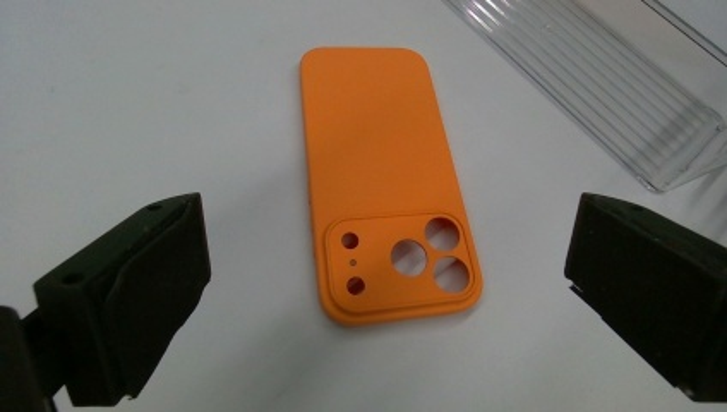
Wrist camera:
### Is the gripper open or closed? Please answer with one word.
Open

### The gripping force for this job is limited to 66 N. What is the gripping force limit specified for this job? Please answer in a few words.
66 N

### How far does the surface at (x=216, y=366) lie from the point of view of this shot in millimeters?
About 152 millimetres.

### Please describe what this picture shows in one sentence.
An orange phone case with camera cutouts lies on a white surface, with a clear ribbed plastic container at the upper right.

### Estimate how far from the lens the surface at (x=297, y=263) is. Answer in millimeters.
About 174 millimetres.

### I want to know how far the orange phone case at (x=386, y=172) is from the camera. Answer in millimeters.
About 185 millimetres.

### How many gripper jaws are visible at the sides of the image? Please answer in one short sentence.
There are two gripper jaws visible.

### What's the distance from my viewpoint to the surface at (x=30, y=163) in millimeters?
About 174 millimetres.

